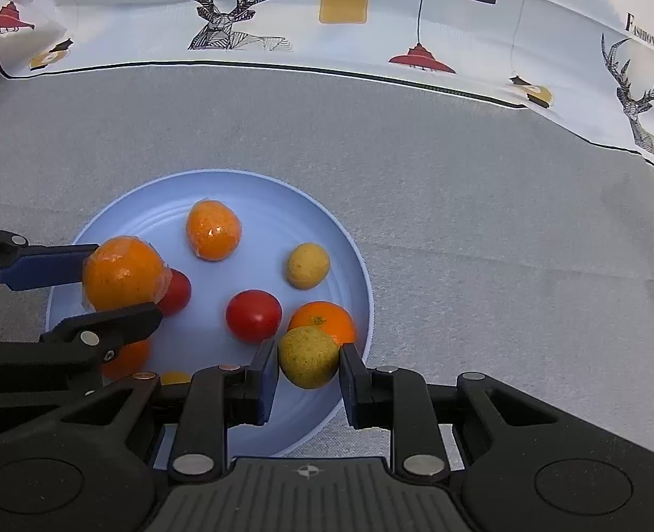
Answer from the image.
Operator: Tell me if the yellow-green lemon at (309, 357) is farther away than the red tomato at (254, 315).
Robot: No
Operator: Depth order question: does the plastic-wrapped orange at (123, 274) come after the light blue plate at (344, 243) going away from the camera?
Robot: No
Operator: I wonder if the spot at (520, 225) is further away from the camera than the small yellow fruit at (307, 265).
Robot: Yes
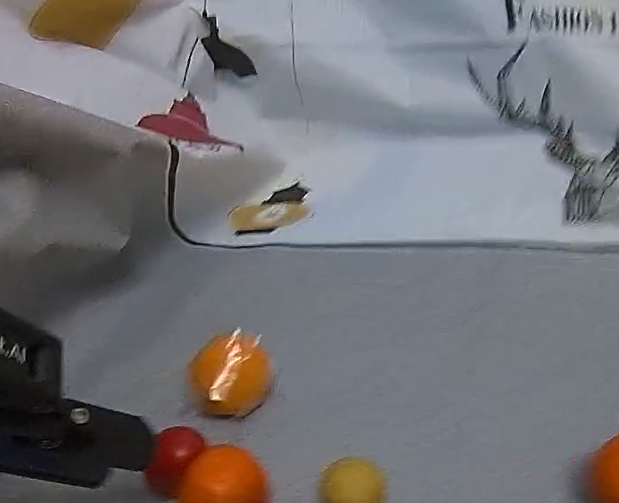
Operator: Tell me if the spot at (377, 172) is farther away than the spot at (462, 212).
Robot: Yes
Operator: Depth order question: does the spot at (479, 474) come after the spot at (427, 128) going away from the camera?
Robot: No
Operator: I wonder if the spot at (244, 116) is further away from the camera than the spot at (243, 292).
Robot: Yes
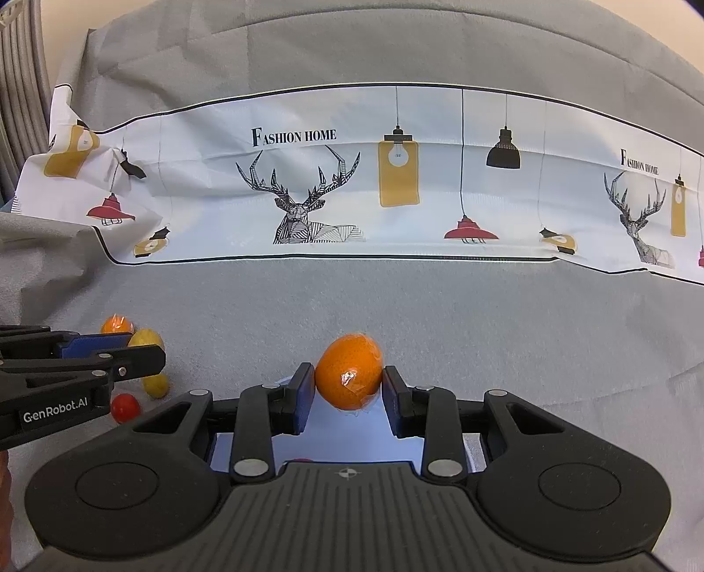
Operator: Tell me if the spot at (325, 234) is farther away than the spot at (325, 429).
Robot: Yes
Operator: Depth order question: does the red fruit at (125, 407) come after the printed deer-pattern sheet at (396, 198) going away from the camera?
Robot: No
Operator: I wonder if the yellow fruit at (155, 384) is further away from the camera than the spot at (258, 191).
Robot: No
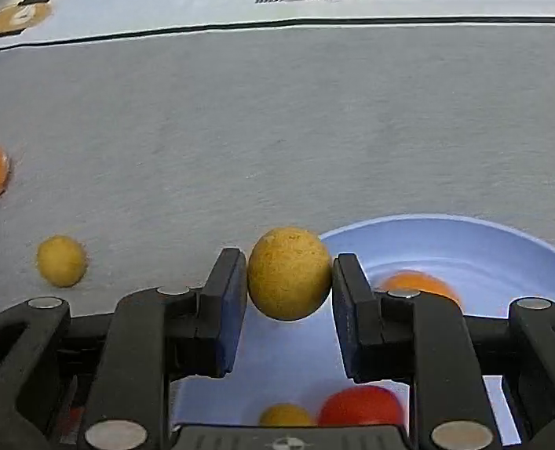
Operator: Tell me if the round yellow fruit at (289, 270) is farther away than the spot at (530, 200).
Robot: No
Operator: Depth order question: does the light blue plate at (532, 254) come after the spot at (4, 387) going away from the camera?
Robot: Yes
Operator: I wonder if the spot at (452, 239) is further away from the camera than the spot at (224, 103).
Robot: No
